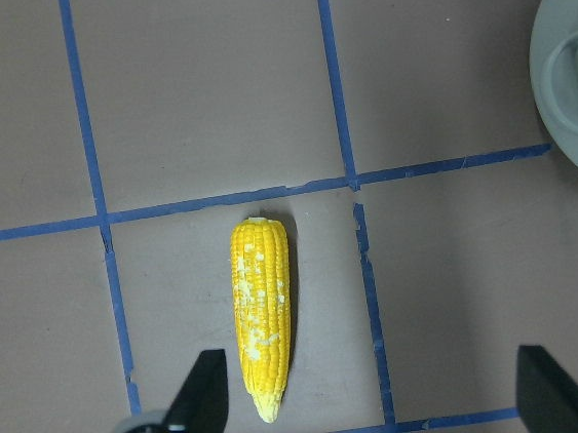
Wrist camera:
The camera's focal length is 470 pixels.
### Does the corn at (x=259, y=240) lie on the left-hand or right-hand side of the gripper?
left

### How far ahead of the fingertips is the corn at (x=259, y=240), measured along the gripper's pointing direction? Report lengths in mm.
239 mm

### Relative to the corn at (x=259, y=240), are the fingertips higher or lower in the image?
lower

